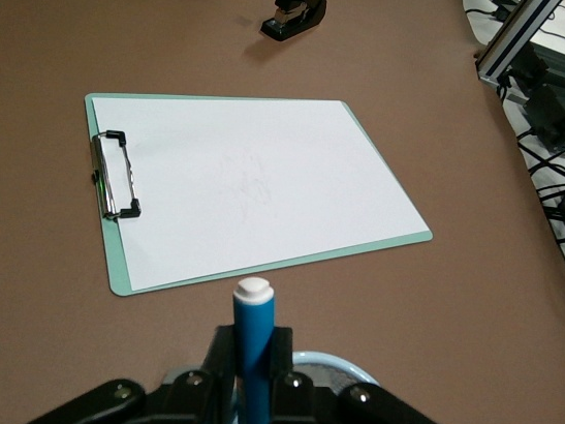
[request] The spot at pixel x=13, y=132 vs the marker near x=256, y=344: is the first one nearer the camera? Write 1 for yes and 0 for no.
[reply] 0
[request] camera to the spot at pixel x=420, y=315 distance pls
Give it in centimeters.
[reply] 34.6 cm
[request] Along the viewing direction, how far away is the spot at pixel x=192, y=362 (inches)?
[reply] 10.4 in
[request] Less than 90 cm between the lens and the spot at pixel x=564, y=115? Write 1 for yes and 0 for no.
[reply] 1
